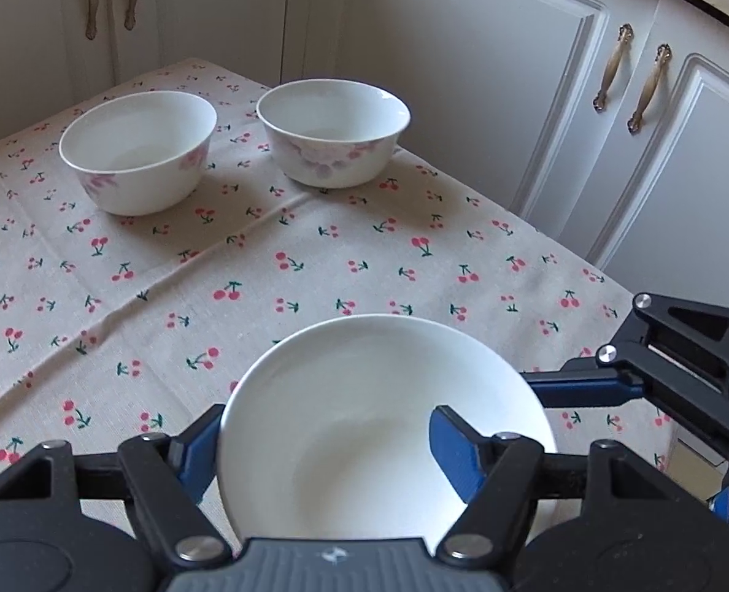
Find out if the spot at (442, 115) is farther than 51 cm from the camera
(yes/no) -> Yes
Find out if the spot at (199, 340) is farther than 50 cm from the camera
(yes/no) -> No
Find out if the spot at (416, 348) is farther than 8 cm from the camera
(yes/no) -> Yes
